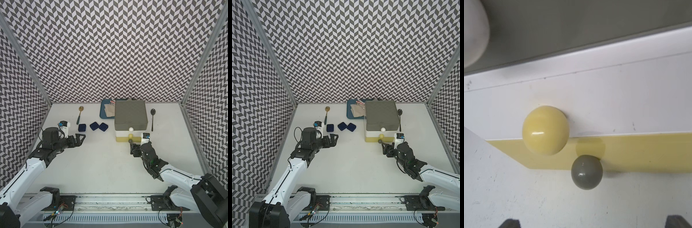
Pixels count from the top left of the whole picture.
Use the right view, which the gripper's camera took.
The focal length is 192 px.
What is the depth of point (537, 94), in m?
0.11
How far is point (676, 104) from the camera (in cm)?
10.2
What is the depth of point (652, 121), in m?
0.12
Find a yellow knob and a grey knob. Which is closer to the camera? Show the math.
Yellow knob: pixel (544, 130), depth ≈ 11.2 cm
Grey knob: pixel (586, 172), depth ≈ 16.1 cm
Comparison: 11.2 < 16.1
Closer: yellow knob
